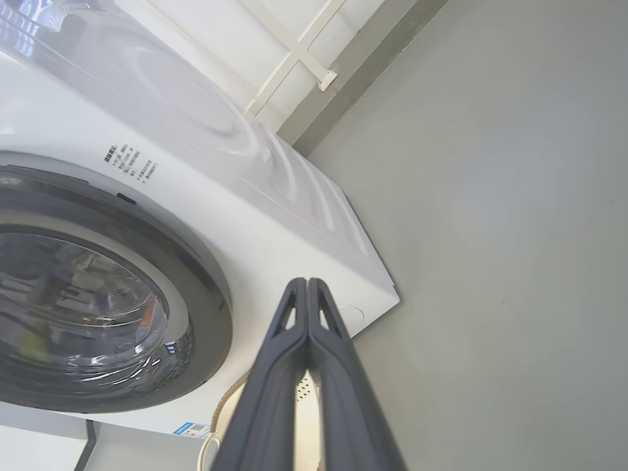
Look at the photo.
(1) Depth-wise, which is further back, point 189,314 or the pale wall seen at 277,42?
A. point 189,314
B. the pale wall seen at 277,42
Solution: B
